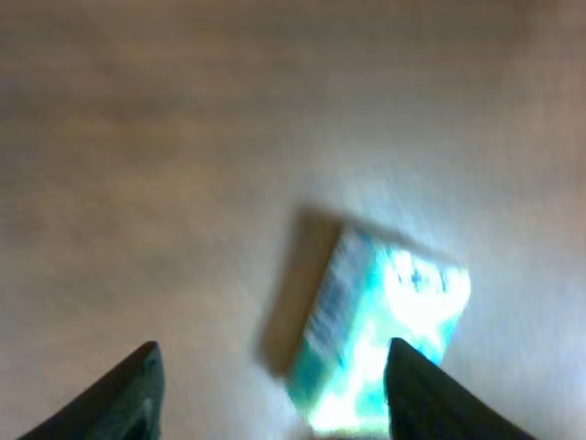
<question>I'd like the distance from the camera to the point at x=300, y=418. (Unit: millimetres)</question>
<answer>Approx. 175 mm.</answer>
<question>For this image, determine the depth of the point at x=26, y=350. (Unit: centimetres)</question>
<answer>Approx. 11.8 cm.</answer>
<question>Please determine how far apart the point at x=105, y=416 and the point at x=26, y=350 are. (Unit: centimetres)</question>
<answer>Approx. 7.5 cm.</answer>
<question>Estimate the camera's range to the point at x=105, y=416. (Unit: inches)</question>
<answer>Approx. 2.5 in.</answer>
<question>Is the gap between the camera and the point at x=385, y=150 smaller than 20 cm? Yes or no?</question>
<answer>Yes.</answer>
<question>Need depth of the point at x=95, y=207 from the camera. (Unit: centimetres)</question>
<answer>Approx. 11.6 cm.</answer>
